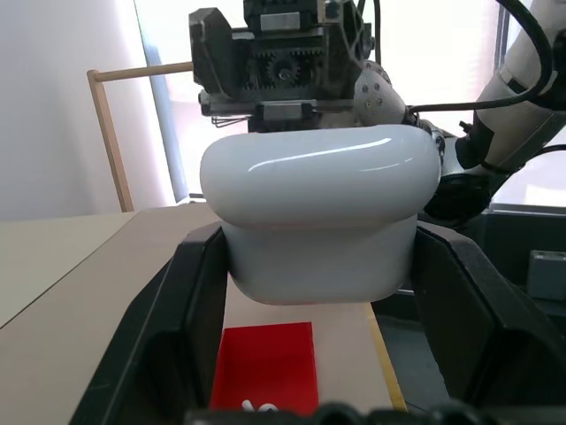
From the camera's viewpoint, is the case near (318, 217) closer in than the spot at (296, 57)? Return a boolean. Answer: true
